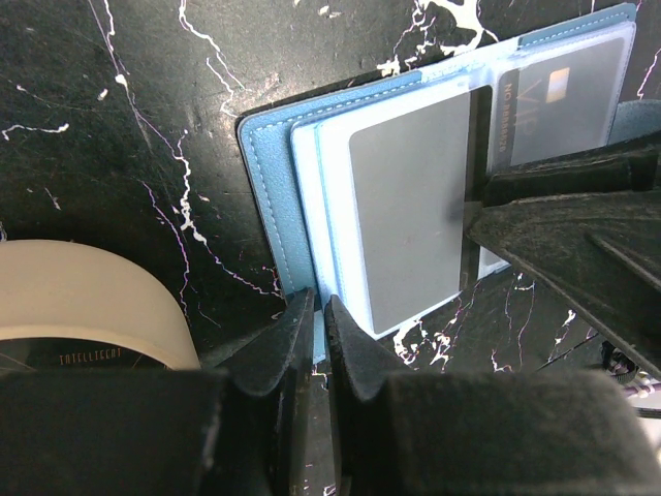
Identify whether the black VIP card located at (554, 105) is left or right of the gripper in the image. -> Right, that's it.
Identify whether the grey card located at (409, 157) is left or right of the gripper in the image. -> Right, that's it.
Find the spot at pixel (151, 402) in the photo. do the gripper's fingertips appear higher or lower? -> In the photo, the gripper's fingertips appear higher than the spot at pixel (151, 402).
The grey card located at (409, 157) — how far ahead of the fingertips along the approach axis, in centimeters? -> About 2.4 centimeters along the axis.
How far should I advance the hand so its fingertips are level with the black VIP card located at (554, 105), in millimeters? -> The black VIP card located at (554, 105) is 56 millimeters ahead.
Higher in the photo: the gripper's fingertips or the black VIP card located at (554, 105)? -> In the photo, the black VIP card located at (554, 105) appears higher than the gripper's fingertips.
